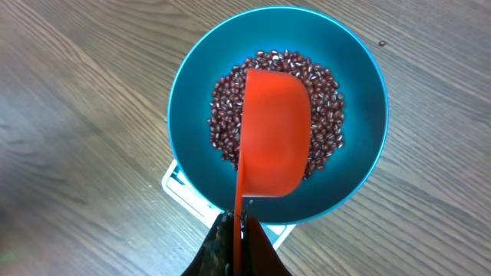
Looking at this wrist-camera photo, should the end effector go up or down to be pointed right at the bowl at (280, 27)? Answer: It's up.
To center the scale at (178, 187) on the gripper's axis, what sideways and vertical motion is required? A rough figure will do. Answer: Move the gripper 8 cm left and 10 cm down.
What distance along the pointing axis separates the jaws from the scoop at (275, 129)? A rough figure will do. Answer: About 2 cm.
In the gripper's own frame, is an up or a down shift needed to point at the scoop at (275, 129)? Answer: You'd move up.
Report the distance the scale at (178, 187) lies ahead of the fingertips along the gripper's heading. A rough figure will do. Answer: Looks like 17 cm.
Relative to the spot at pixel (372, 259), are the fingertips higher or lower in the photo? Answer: In the photo, the fingertips appear higher than the spot at pixel (372, 259).
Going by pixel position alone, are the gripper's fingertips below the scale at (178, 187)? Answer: Yes.
